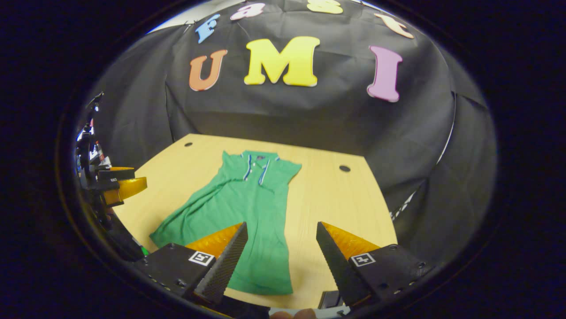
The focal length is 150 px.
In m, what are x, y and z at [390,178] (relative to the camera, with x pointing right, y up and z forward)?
(0.557, -0.089, 0.581)

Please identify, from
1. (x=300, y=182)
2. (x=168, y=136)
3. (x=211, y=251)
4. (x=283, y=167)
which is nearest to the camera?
(x=211, y=251)

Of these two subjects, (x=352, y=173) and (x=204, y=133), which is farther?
(x=204, y=133)

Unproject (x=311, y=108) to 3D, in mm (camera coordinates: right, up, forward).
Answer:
(118, 265, 555)

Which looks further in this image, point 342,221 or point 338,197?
point 338,197

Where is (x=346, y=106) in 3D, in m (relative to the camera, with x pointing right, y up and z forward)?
(0.261, 0.268, 0.512)

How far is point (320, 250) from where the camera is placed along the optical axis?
27.0 centimetres

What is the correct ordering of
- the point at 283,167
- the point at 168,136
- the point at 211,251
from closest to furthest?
the point at 211,251 → the point at 283,167 → the point at 168,136

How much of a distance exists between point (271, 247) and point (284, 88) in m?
0.645

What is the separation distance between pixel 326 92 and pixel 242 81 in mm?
396

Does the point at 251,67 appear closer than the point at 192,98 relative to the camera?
Yes

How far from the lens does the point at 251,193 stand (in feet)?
1.373

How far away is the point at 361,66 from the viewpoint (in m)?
0.378

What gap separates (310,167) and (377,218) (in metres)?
0.347

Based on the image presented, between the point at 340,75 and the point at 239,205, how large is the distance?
2.138 feet

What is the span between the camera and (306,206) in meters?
0.398

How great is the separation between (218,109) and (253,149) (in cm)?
33.0

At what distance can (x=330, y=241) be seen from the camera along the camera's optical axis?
0.099 meters

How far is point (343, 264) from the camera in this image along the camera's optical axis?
0.065 m

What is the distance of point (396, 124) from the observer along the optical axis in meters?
0.475

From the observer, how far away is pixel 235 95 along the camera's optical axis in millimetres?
602

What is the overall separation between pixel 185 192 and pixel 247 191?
0.224m

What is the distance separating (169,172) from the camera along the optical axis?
462mm
